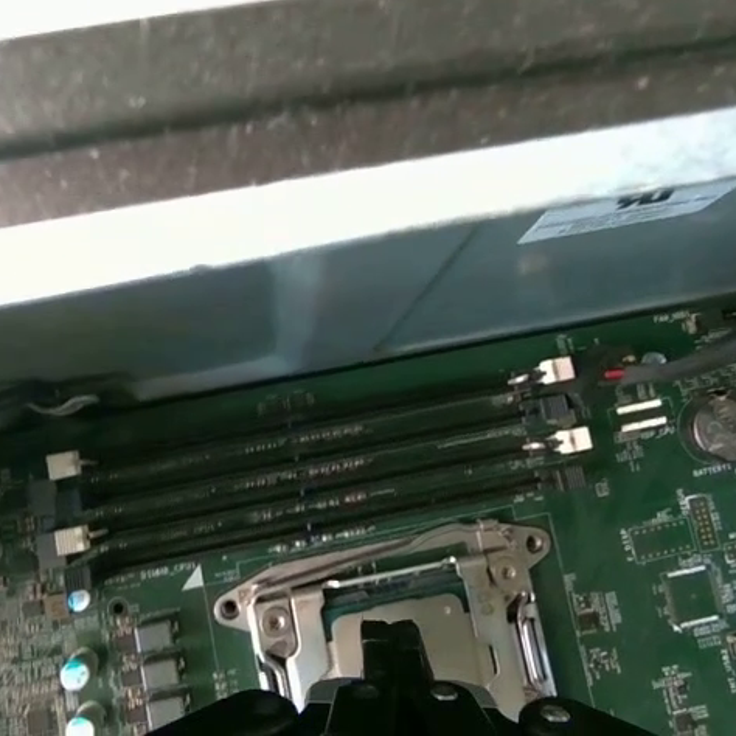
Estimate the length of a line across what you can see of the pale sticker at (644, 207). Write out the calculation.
Real span ≈ 3.1 cm
Endpoints: (529, 228), (731, 192)
Span in pixels = √((731 - 529)² + (228 - 192)²) = 205 px
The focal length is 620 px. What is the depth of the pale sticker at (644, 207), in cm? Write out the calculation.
Depth = focal length × real span / span in pixels = 620 × 3.1 / 205 = 9.4 cm
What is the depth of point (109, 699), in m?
0.18
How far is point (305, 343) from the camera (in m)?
0.16
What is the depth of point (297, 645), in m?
0.17
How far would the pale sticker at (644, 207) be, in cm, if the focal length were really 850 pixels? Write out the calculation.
Depth = focal length × real span / span in pixels = 850 × 3.1 / 205 = 12.9 cm
